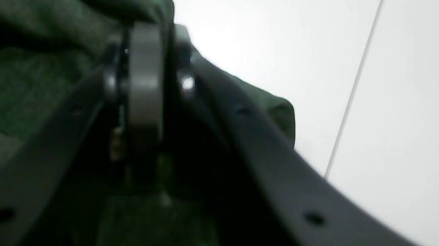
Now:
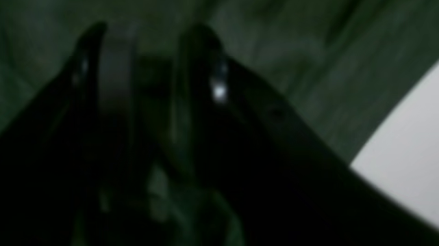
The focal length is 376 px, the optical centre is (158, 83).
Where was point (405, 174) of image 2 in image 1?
out of view
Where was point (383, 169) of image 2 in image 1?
out of view
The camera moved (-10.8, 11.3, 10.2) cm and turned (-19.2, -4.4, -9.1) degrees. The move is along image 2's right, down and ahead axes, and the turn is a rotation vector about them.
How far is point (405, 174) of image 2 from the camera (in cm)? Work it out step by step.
In image 1: out of view, so can't triangulate
Depth: about 12.6 cm
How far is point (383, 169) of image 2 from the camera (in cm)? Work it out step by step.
In image 1: out of view, so can't triangulate
Depth: about 12.6 cm
